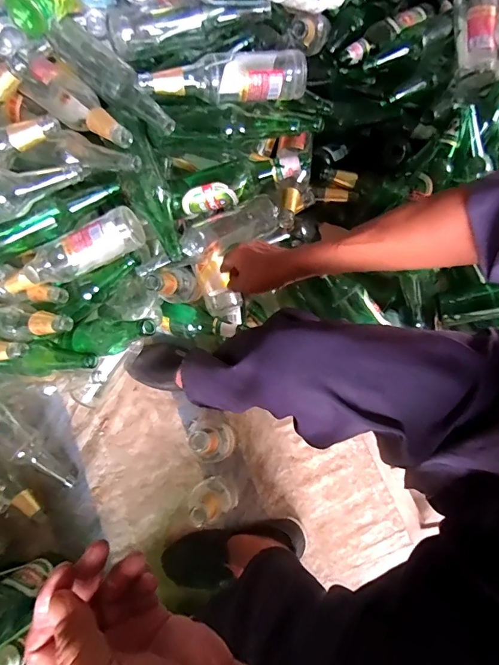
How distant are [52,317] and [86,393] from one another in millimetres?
191

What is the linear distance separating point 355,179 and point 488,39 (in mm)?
310

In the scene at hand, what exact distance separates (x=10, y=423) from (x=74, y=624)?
64.2cm

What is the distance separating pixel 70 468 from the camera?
75.1 centimetres

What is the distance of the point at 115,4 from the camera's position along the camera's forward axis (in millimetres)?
643

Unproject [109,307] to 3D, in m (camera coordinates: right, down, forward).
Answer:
(-0.276, -0.050, 0.769)

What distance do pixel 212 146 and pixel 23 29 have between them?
32.7cm

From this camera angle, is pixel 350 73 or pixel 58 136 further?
pixel 350 73

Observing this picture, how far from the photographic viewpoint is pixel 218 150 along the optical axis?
676 mm

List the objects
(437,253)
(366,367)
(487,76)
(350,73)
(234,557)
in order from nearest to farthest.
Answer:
(366,367) < (437,253) < (234,557) < (487,76) < (350,73)

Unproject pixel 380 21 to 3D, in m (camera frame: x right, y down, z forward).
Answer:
(0.252, -0.598, 0.752)

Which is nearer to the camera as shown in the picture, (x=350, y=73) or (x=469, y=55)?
(x=469, y=55)

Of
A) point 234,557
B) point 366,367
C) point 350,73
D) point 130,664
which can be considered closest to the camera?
point 130,664

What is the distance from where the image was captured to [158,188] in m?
0.617

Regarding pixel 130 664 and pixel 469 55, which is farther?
pixel 469 55

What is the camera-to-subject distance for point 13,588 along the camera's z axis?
0.598m

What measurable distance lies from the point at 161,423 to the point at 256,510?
248 millimetres

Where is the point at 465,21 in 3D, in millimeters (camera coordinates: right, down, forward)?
(392, -567, 710)

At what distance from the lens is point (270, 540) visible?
0.660 m

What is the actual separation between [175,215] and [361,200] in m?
0.376

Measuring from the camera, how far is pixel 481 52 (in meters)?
0.694

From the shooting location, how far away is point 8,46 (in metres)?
0.618

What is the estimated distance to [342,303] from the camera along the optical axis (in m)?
0.753
